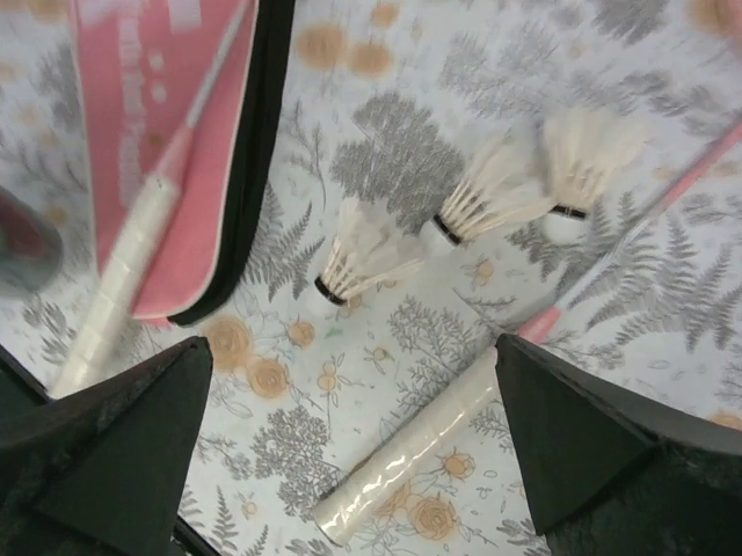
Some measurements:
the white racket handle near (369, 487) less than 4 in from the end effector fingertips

No

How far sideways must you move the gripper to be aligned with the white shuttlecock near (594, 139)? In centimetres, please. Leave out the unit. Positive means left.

-14.5

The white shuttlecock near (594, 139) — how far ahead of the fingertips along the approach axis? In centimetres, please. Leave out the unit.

17.9

